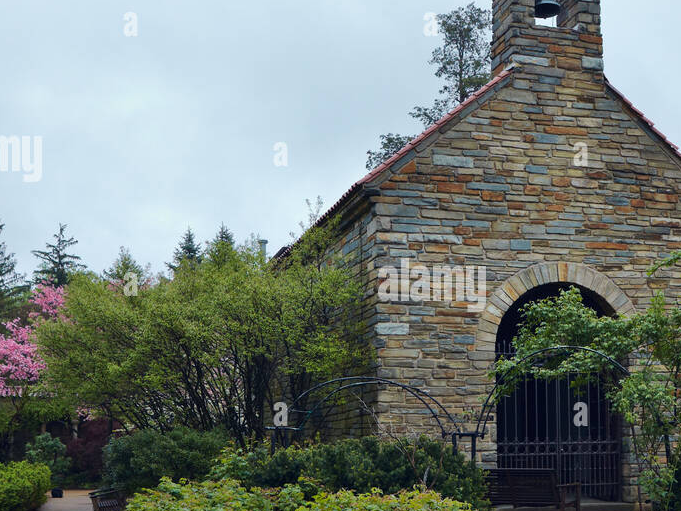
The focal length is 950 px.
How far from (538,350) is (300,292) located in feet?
12.2

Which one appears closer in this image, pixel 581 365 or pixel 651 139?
pixel 581 365

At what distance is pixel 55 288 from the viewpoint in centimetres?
4468

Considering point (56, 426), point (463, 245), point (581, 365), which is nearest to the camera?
point (581, 365)

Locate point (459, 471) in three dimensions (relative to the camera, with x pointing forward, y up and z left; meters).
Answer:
(10.77, -2.49, -1.37)

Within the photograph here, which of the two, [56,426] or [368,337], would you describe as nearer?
[368,337]

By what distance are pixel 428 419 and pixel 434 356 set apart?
0.89 meters

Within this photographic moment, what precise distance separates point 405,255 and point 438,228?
2.18 feet

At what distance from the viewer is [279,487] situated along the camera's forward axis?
10.4m

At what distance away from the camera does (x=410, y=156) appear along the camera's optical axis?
1377 centimetres

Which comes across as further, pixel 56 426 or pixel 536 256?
pixel 56 426

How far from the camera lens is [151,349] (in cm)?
1464

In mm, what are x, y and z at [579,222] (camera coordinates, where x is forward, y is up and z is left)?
(14279, 509, -3635)

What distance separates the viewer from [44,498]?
1979cm

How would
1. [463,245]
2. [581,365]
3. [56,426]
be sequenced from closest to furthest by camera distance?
[581,365] < [463,245] < [56,426]

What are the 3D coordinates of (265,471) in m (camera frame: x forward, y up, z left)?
(10.65, -2.43, 0.84)

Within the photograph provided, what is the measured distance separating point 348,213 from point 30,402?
63.9 feet

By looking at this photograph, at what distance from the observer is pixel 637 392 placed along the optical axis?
10.6 m

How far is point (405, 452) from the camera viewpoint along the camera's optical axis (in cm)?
1082

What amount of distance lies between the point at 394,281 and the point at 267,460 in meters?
3.47

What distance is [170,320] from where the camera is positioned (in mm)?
14011

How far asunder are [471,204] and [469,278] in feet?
3.64

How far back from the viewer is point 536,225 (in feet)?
46.2
